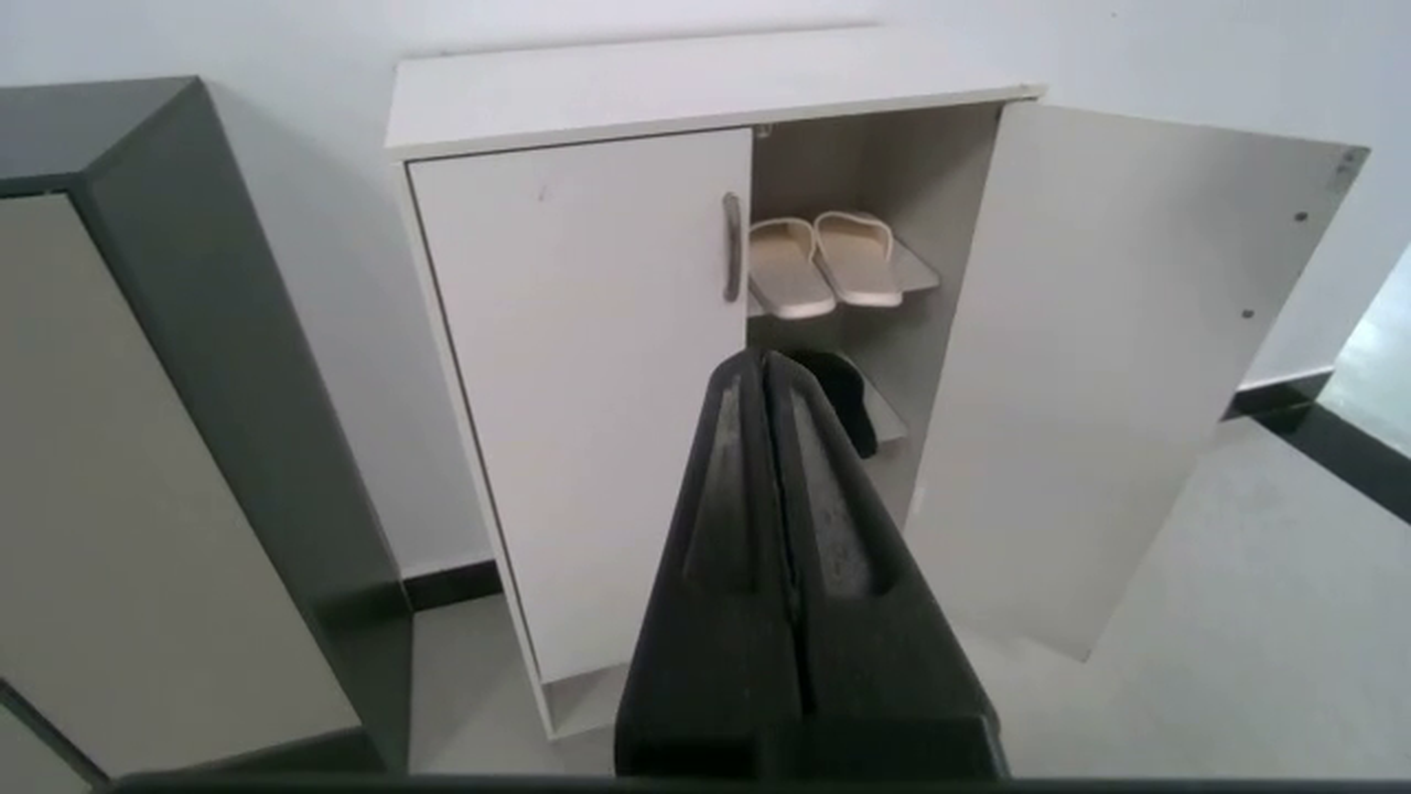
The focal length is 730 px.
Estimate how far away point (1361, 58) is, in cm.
101.1
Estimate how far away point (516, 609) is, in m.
0.762
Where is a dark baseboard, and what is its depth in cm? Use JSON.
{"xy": [468, 583], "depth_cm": 108.2}
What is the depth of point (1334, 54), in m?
0.993
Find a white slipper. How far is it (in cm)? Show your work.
Position in the image: (849, 232)
Endpoints: (818, 264), (891, 255)
Apparent size = √((891 - 818)² + (264 - 255)²) = 74 px
Actual size ≈ 8.1 cm
Depth = focal length × actual size / apparent size = 730 × 8.1 / 74 = 79.9 cm
